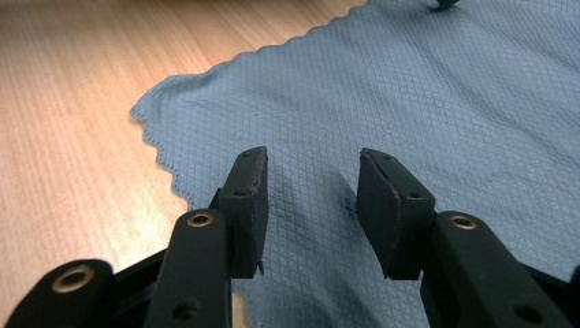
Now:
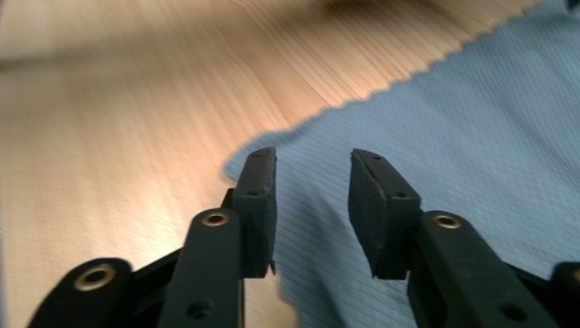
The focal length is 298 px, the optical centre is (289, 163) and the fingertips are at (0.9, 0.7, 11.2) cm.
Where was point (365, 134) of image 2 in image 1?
[281, 76]
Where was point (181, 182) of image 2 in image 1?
[98, 124]
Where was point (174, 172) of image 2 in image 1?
[90, 113]
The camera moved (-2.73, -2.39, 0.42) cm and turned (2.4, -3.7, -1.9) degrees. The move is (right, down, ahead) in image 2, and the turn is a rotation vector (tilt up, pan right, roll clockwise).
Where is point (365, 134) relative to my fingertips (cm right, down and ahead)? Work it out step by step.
Match in image 1: (281, 76)
Lens distortion: small
Corrected for the turn = (281, 76) rotated by (-2.4, 3.7, 1.9) degrees = (303, 89)
Shift in x = 303 - 365 = -62 px
Pixels from centre = 303 - 289 = 14 px
Depth = (focal length * move right - pixels from centre * move ahead) / shift = (298 * (-2.73) - 14 * 0.42) / (-62) = (-813.54 - 5.88) / (-62) = -819.42 / (-62) = 13.2 cm
Right of the camera = (x - centre x) * depth / focal length = (365 - 289) * 13.2 / 298 = 3.4 cm
Down from the camera = (y - centre y) * depth / focal length = (134 - 163) * 13.2 / 298 = -1.3 cm
Offset = (right, down, depth) - fingertips = (3.4, -1.3, 13.2) - (0.9, 0.7, 11.2) = (2.5, -2.0, 2.0) cm
Between the fingers? no
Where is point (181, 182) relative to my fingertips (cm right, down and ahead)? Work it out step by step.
Match in image 1: (98, 124)
Lens distortion: small
Corrected for the turn = (98, 124) rotated by (-2.4, 3.7, 1.9) degrees = (126, 132)
Shift in x = 126 - 181 = -55 px
Pixels from centre = 126 - 289 = -163 px
Depth = (focal length * move right - pixels from centre * move ahead) / shift = (298 * (-2.73) - (-163) * 0.42) / (-55) = (-813.54 - (-68.46)) / (-55) = -745.08 / (-55) = 13.5 cm
Right of the camera = (x - centre x) * depth / focal length = (181 - 289) * 13.5 / 298 = -4.9 cm
Down from the camera = (y - centre y) * depth / focal length = (182 - 163) * 13.5 / 298 = 0.9 cm
Offset = (right, down, depth) - fingertips = (-4.9, 0.9, 13.5) - (0.9, 0.7, 11.2) = (-5.8, 0.2, 2.3) cm
Between the fingers? no
